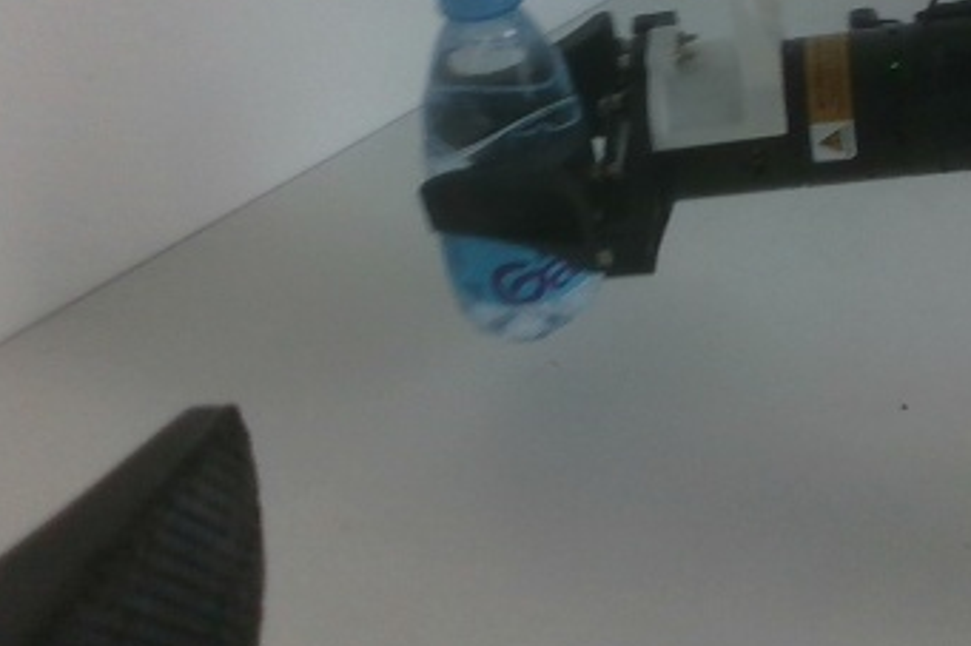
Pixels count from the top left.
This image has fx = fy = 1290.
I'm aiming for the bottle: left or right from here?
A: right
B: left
B
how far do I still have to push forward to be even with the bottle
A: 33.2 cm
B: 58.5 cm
A
